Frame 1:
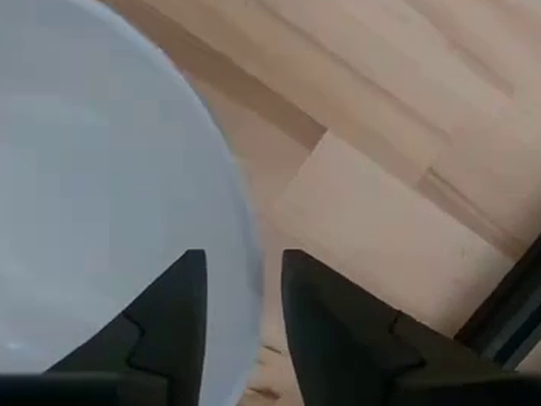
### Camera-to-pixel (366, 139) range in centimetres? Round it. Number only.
24

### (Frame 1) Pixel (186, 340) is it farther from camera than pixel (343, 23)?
No

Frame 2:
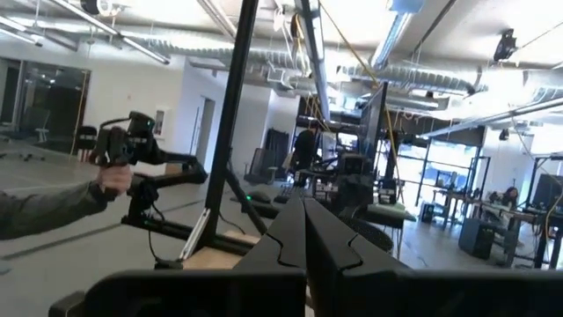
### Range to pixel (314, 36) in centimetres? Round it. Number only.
335

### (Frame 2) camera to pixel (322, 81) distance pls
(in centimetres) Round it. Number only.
438

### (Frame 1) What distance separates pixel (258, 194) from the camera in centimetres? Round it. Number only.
24

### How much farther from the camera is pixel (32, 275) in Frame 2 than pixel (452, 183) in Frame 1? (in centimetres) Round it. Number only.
170

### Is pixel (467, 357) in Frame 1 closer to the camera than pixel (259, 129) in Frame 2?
Yes

